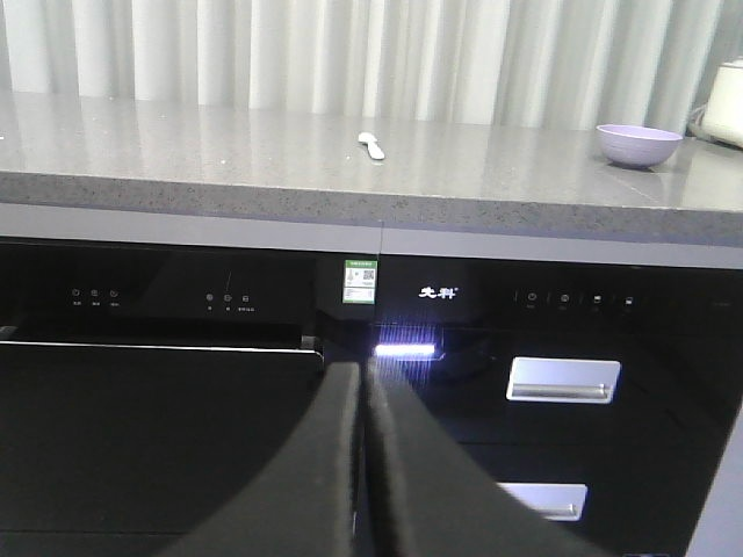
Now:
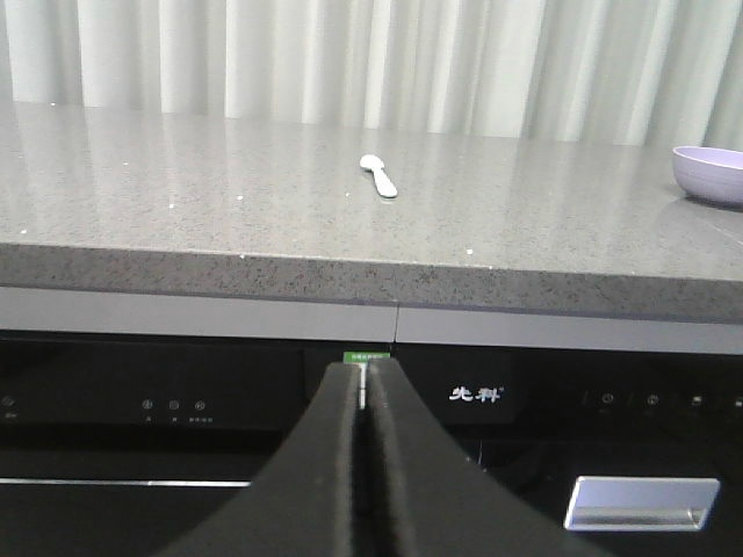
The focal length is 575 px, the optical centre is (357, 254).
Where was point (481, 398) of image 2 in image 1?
[441, 296]
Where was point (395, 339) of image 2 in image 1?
[380, 251]
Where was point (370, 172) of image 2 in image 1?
[365, 144]
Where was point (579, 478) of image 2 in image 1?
[515, 358]
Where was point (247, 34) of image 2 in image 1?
[268, 41]
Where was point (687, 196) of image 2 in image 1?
[611, 163]
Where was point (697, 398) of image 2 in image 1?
[597, 297]
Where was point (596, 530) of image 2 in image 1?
[530, 401]
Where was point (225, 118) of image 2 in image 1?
[250, 109]
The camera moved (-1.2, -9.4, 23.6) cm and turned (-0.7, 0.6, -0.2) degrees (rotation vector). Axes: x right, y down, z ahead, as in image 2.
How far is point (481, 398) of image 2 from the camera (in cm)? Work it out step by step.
Match in image 1: (441, 296)
Lens distortion: small
With the camera's turn undone = (441, 296) rotated by (0.7, -0.6, 0.2) degrees = (435, 289)
Shift in y = 289 - 398 = -109 px
Pixels from centre = 289 - 254 = 35 px
Depth = (focal length · move down - pixels from centre · move ahead) / shift = (575 · (-9.4) - 35 · 23.6) / (-109) = (-5405 - 826) / (-109) = -6231 / (-109) = 57.2 cm
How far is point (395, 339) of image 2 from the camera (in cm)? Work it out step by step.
Match in image 1: (380, 251)
Lens distortion: small
With the camera's turn undone = (380, 251) rotated by (0.7, -0.6, 0.2) degrees = (374, 244)
Shift in y = 244 - 339 = -95 px
Pixels from centre = 244 - 254 = -10 px
Depth = (focal length · move down - pixels from centre · move ahead) / shift = (575 · (-9.4) - (-10) · 23.6) / (-95) = (-5405 - (-236)) / (-95) = -5169 / (-95) = 54.4 cm
